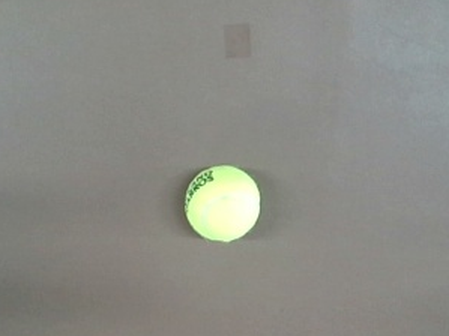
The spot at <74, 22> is 0.0 inches above the table.
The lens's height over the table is 22.0 inches.
